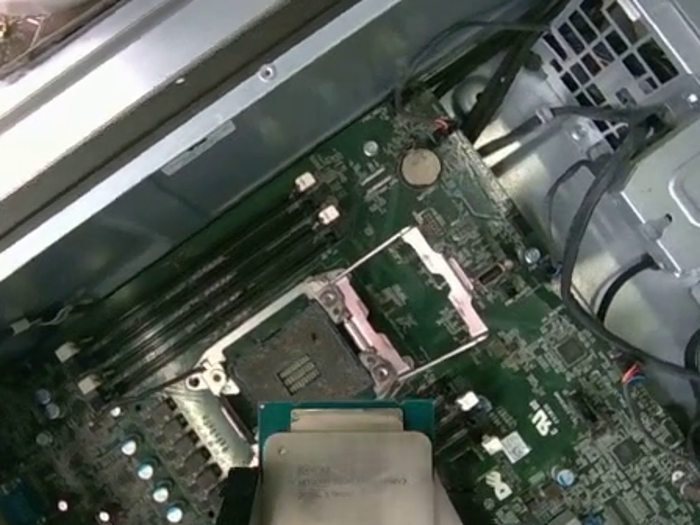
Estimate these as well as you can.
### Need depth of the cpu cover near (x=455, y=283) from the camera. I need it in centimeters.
It's 32.1 cm away.

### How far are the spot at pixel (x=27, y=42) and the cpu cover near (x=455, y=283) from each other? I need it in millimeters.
I get 272 mm.

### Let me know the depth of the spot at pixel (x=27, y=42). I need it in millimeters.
Its depth is about 337 mm.

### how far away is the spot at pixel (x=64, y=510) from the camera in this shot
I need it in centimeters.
It's 30.5 cm away.

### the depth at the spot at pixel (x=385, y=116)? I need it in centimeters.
Close to 33.0 cm.

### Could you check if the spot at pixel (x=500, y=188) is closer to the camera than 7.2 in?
No

